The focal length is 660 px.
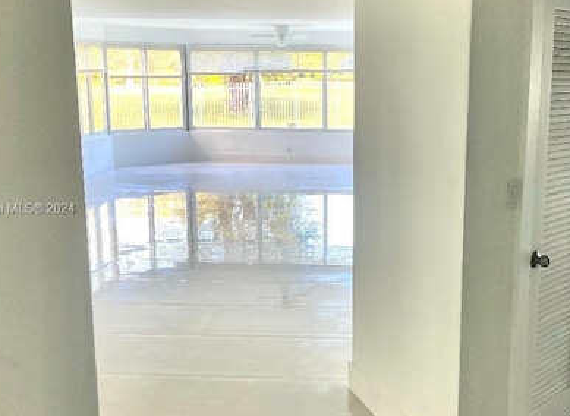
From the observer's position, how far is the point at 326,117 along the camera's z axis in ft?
39.6

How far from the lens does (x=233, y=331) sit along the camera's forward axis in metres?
4.17

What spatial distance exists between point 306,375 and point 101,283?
226cm

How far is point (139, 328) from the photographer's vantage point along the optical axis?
429 cm

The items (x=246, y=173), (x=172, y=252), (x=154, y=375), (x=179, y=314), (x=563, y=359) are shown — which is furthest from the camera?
(x=246, y=173)

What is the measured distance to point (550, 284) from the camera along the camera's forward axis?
2780 millimetres

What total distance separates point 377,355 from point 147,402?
117cm

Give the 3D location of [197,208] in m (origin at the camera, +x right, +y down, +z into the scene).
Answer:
(-1.04, 0.01, 8.05)

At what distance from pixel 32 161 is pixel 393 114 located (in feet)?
5.62

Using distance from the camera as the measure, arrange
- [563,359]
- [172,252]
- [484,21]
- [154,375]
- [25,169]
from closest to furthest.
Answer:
1. [25,169]
2. [484,21]
3. [563,359]
4. [154,375]
5. [172,252]

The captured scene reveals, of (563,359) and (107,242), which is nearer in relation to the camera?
(563,359)

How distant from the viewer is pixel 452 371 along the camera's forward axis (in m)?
2.44

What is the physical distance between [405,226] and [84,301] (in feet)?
5.01

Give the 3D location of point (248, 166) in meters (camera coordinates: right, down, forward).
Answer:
(-0.63, -0.74, 11.79)

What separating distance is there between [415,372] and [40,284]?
176 centimetres

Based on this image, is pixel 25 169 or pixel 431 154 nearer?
pixel 25 169

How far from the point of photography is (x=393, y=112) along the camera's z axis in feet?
9.02

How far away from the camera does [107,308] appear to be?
15.3ft

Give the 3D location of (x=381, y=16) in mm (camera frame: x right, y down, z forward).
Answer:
(413, -815, 2792)

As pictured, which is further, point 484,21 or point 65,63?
point 484,21

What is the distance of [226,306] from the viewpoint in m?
4.61

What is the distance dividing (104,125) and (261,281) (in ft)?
23.1

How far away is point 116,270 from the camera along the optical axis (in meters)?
5.57
